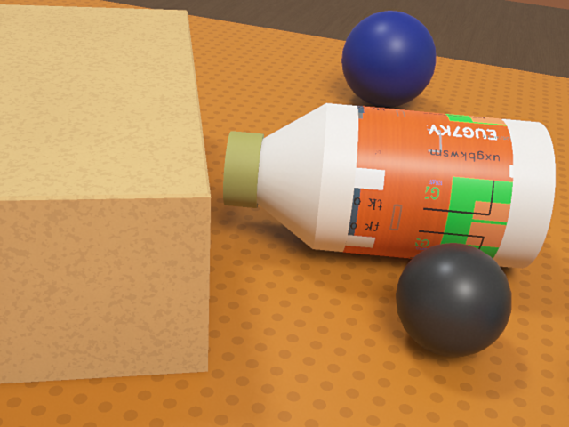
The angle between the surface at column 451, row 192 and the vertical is 23°.
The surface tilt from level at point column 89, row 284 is 90°.
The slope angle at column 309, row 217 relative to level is 84°.
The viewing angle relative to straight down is 59°.
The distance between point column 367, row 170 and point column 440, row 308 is 0.06 m.
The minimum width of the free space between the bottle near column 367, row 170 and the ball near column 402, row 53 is 0.10 m.
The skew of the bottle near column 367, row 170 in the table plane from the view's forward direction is 89°.
